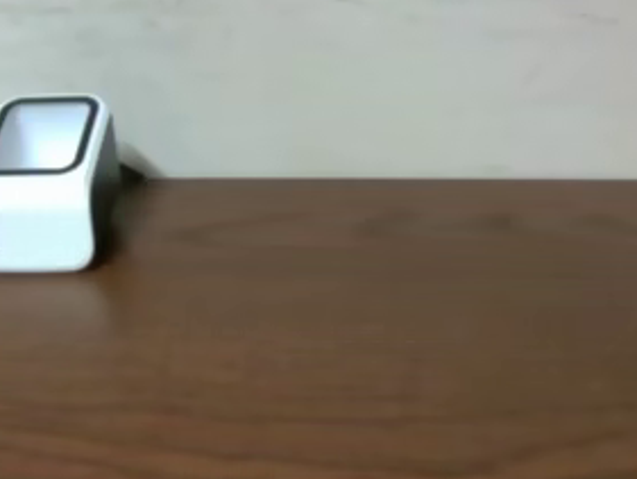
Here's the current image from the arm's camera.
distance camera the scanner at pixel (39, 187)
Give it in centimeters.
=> about 45.7 cm
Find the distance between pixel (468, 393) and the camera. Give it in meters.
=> about 0.369 m
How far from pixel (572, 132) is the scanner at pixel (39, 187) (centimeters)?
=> about 39.7 cm
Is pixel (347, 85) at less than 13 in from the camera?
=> no
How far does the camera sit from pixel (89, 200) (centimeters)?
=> about 46.3 cm
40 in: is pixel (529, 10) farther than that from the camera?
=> no
